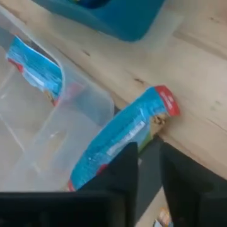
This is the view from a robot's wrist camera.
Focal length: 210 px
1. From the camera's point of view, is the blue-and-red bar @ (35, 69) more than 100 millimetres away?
yep
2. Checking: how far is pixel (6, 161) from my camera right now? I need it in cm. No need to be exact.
28 centimetres
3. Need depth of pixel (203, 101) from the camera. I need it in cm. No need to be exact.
17 centimetres
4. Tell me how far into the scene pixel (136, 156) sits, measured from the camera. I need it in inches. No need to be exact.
3 inches
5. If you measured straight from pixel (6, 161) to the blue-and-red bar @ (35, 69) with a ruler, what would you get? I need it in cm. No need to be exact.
13 centimetres
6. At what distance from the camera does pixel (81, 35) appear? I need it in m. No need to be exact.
0.25 metres
